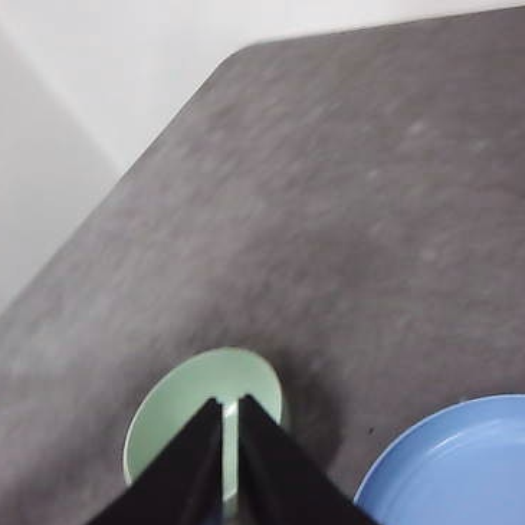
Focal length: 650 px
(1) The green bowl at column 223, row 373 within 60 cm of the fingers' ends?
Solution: Yes.
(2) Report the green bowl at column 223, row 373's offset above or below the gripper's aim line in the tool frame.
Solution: Down: 20.5 cm.
